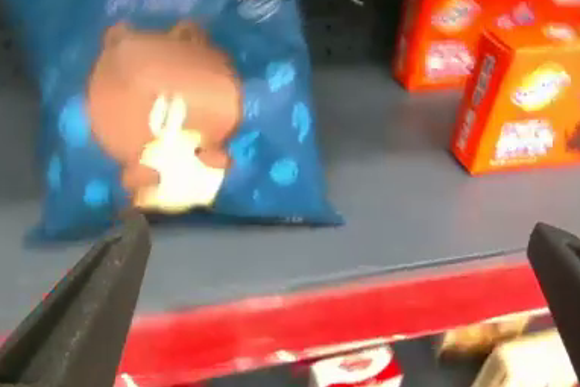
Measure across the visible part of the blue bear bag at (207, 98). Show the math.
Physical size ~ 15.9 cm
Opposite edges: (42, 107), (310, 93)
Size in the image = sqrt((310 - 42)**2 + (107 - 93)**2) = 268 px
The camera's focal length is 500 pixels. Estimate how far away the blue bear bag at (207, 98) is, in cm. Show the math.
Depth = focal length * physical size / size in the image = 500 * 15.9 / 268 = 29.7 cm
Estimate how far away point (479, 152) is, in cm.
38.0
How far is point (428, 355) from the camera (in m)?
0.754
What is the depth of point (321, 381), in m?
0.576
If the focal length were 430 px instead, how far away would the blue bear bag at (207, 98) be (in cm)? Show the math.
Depth = focal length * physical size / size in the image = 430 * 15.9 / 268 = 25.5 cm
